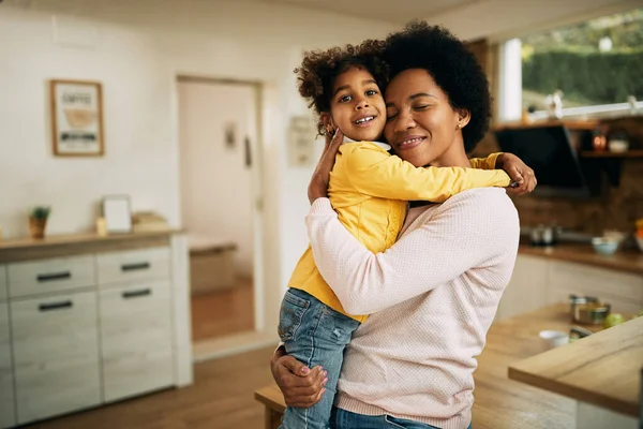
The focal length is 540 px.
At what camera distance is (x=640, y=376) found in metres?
0.89

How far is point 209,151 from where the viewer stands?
711cm

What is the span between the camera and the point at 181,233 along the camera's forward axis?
3.70m

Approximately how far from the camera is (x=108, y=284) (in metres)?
3.45

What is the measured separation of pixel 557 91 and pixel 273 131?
7.95 ft

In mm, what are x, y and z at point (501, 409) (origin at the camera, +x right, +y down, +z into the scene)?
(500, 542, 1513)

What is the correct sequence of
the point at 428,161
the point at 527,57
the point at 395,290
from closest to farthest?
1. the point at 395,290
2. the point at 428,161
3. the point at 527,57

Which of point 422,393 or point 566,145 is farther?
point 566,145

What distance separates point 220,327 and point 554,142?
10.6 feet

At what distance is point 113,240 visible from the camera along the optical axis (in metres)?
3.46

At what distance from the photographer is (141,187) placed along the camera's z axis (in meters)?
4.04

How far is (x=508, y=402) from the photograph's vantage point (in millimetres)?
1552

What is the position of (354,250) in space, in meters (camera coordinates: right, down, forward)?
(0.07, 0.07, 1.10)

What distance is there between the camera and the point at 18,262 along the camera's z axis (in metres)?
3.14

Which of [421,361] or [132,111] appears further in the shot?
[132,111]

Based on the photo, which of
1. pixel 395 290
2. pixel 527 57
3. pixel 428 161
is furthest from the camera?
pixel 527 57

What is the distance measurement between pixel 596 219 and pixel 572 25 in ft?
5.13

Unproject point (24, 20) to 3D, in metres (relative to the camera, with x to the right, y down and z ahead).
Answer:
(-1.95, -1.27, 3.55)

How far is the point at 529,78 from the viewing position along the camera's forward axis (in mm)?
4742

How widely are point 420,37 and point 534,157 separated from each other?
3.32 metres

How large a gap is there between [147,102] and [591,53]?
3.45 m

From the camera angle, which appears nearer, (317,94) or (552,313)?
(317,94)

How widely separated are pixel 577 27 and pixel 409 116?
148 inches
